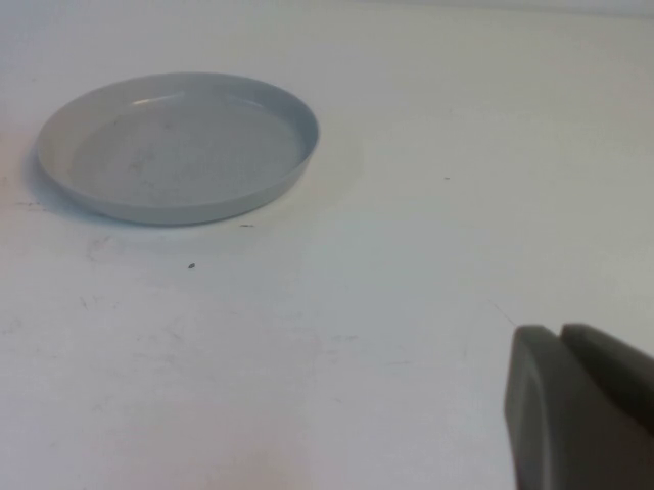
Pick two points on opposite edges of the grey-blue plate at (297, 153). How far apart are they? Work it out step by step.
Physical size ~ 16.3 cm
Edge pixels: (35, 149), (314, 149)
Size in the image = 314 - 35 = 279 px
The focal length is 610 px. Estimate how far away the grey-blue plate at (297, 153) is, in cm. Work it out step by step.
Depth = focal length * physical size / size in the image = 610 * 16.3 / 279 = 35.6 cm
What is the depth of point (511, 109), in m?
0.452
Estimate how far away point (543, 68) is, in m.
0.506
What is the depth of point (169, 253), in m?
0.320
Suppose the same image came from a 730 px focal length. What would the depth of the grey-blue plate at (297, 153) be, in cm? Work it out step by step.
Depth = focal length * physical size / size in the image = 730 * 16.3 / 279 = 42.6 cm
